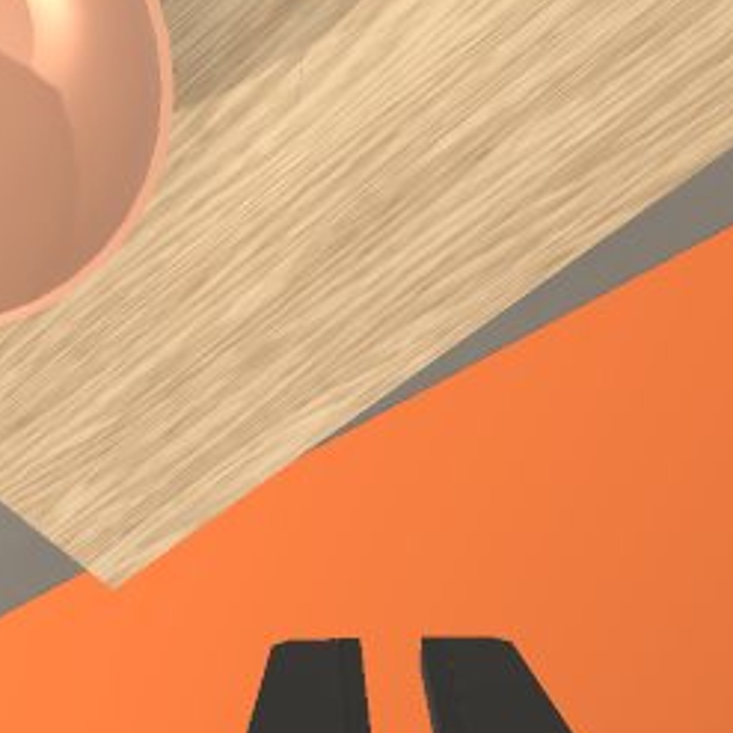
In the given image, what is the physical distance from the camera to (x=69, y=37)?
283 mm

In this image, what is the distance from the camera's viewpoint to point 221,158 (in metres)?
0.312

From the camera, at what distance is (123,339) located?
0.343 meters

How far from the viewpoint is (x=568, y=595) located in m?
1.400

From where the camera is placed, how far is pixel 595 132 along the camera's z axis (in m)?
0.318

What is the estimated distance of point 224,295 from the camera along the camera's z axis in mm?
337

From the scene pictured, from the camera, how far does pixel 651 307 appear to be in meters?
1.181
